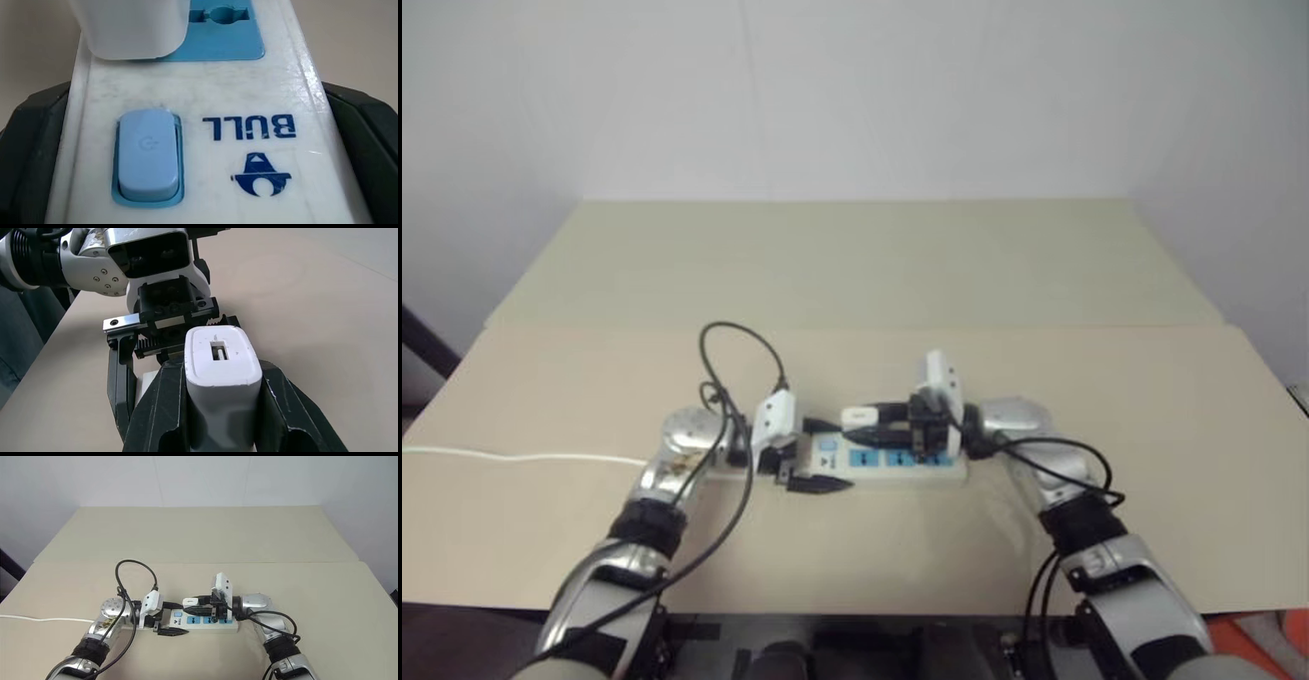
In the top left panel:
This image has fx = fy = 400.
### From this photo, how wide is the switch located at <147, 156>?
Approximately 1.1cm.

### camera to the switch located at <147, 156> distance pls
Approximately 7.2cm.

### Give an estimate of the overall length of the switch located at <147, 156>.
Approximately 1.8cm.

